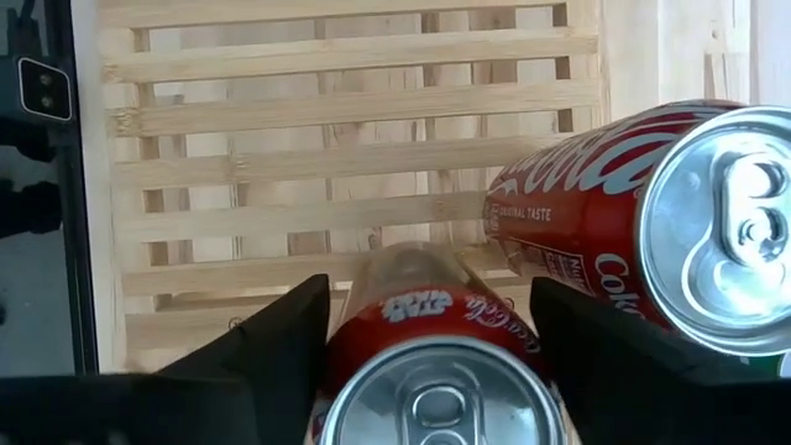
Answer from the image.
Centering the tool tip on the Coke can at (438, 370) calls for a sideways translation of 3 mm left.
